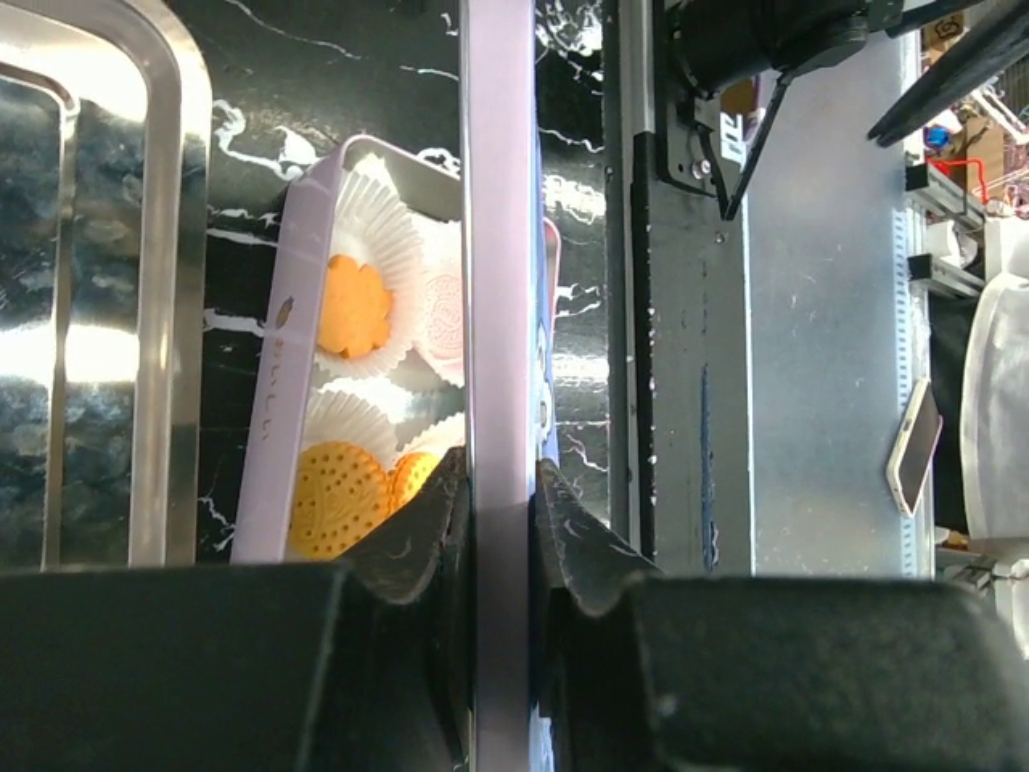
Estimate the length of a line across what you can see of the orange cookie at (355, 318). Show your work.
Physical span ~ 4.1 cm
Edges: (350, 357), (363, 266)
Span in pixels = sqrt((363 - 350)**2 + (357 - 266)**2) = 92 px
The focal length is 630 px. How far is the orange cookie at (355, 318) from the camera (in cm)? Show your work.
Distance from the camera = focal length * physical span / span in pixels = 630 * 4.1 / 92 = 28.1 cm
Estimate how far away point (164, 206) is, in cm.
23.1
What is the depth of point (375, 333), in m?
0.274
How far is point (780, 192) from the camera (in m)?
0.551
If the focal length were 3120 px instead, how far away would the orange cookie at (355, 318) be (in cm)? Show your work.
Distance from the camera = focal length * physical span / span in pixels = 3120 * 4.1 / 92 = 139.0 cm
